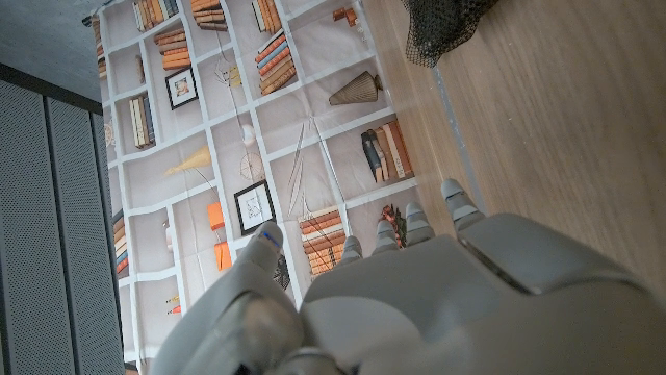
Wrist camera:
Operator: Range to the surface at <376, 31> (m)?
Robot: 0.541 m
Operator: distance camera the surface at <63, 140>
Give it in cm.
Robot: 120.3 cm
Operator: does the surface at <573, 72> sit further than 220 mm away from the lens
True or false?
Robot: false
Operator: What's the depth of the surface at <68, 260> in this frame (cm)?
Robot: 107.4 cm
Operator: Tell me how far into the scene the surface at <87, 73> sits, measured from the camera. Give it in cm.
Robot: 121.8 cm
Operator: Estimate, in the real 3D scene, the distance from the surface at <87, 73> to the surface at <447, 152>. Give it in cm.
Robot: 176.7 cm
